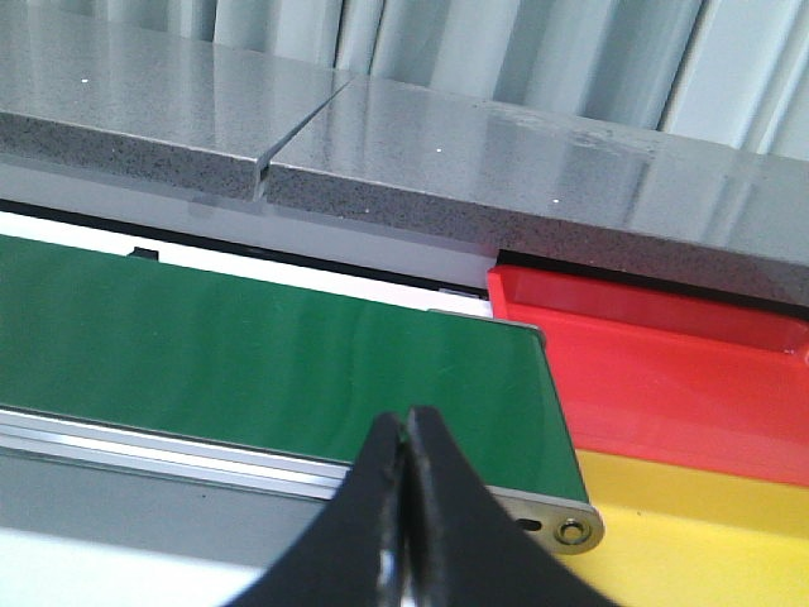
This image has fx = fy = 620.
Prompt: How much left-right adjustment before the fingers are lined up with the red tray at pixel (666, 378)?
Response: 21.0 cm right

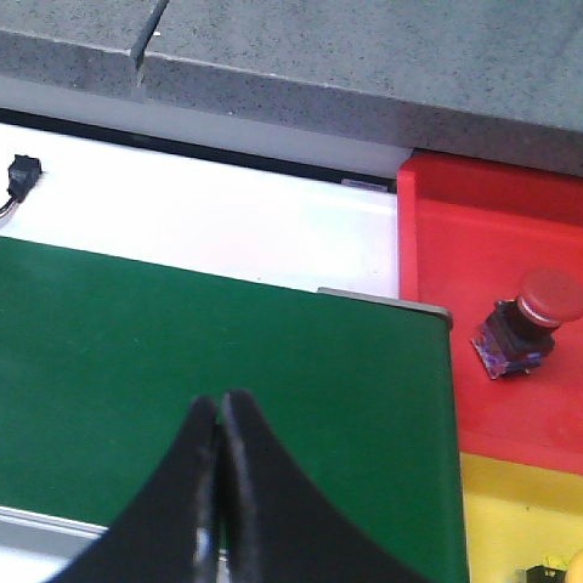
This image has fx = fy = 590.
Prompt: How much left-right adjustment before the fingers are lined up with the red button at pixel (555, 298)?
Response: 19.0 cm right

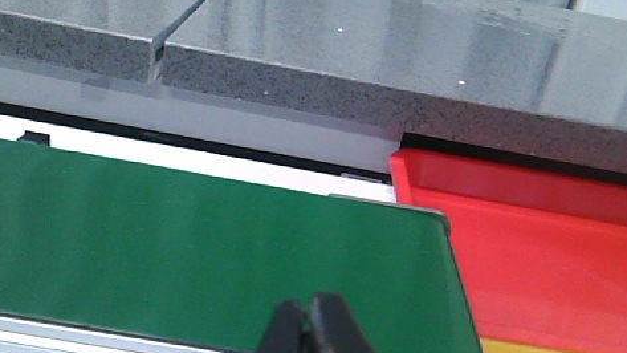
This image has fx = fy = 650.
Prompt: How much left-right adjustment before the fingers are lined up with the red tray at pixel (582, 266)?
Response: 21.3 cm right

